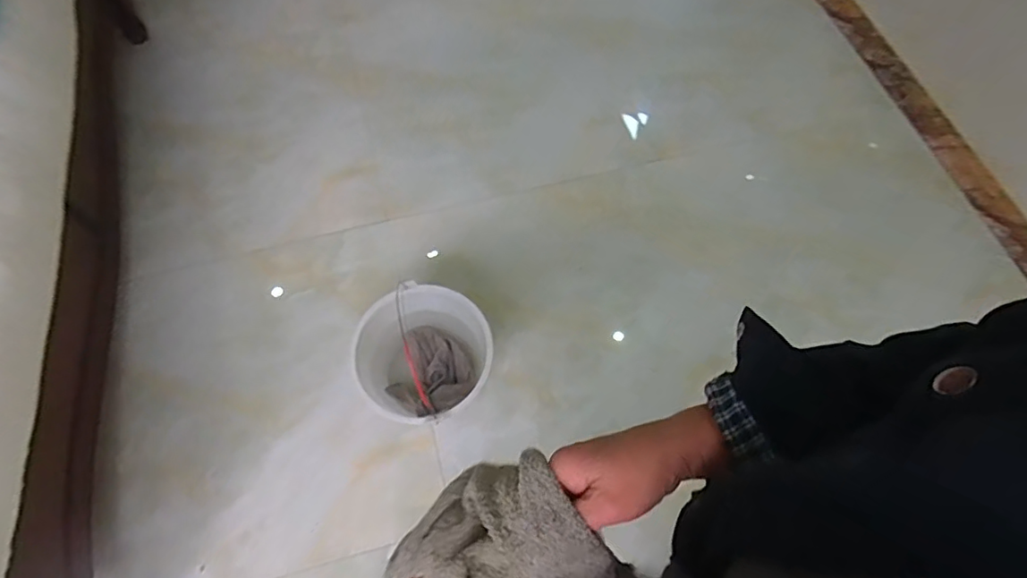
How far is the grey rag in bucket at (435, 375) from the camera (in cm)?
123.7
